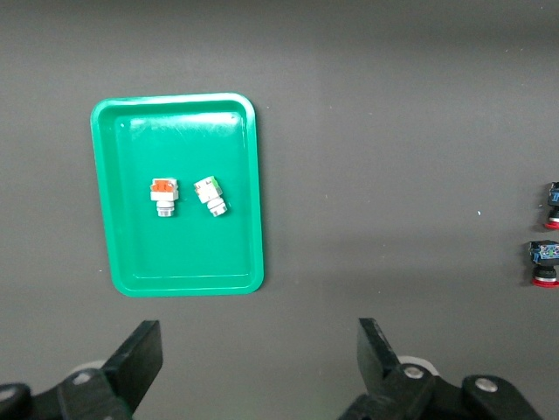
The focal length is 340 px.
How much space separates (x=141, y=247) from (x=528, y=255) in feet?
2.231

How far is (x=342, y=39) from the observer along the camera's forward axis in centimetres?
53.2

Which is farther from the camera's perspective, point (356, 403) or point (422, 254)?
point (422, 254)

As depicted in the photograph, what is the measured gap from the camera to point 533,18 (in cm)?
51.9

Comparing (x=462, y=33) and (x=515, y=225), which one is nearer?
(x=462, y=33)

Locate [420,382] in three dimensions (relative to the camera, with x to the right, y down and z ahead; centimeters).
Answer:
(4.1, 5.1, 10.0)

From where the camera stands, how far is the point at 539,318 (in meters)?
0.604

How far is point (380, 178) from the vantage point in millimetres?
569

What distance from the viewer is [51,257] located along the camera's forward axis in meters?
0.609

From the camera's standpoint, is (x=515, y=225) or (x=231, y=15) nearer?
(x=231, y=15)

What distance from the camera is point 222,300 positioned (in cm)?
61.5

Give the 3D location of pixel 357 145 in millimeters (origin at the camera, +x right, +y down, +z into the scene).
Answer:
(125, -112, 561)

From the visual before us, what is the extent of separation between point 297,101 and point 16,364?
72.4 centimetres

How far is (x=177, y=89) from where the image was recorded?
1.812 ft

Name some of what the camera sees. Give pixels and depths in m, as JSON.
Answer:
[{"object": "green tray", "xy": [179, 193], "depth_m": 0.582}]

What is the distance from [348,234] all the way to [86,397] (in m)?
0.519

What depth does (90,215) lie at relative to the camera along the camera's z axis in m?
0.594

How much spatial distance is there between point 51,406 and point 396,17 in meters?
0.610
